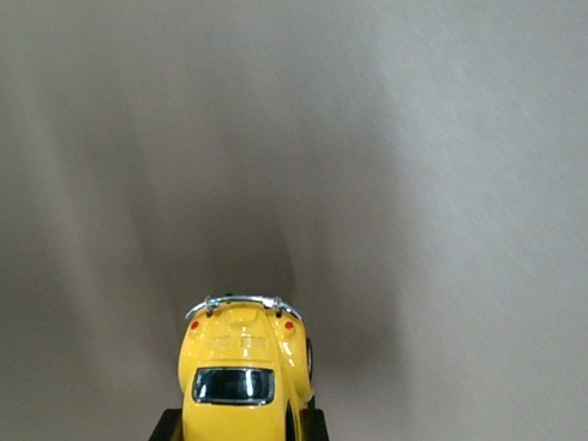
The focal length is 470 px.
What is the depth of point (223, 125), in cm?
17.4
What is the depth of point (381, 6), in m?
0.16
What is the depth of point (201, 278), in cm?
18.8
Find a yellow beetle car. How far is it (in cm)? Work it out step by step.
Location: (245, 370)
Edges: (183, 420), (299, 417)
Size in pixels = sqrt((299 - 183)**2 + (420 - 417)**2) = 116 px
Real size ~ 3.7 cm
Distance from the camera = focal length * real size / size in pixels = 470 * 3.7 / 116 = 15.0 cm
